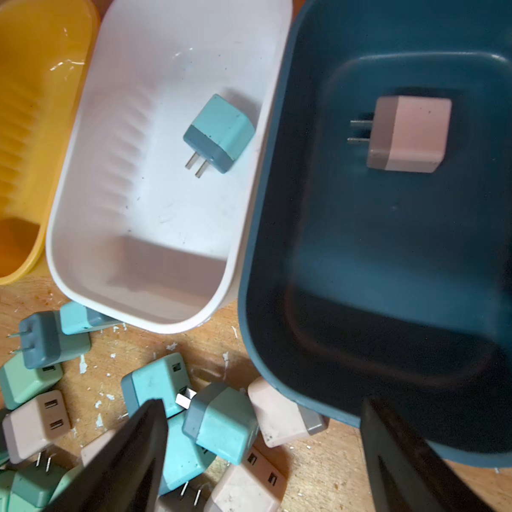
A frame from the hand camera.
After a pan to centre the yellow tray located at (17, 102) that stops halfway, on which side of centre does the yellow tray located at (17, 102) remain, left or right? Left.
If this photo were rotated 180 degrees, would the yellow tray located at (17, 102) end up left of centre? No.
Would you need to add to the dark blue tray located at (427, 290)'s x-coordinate to reach the centre's x? No.
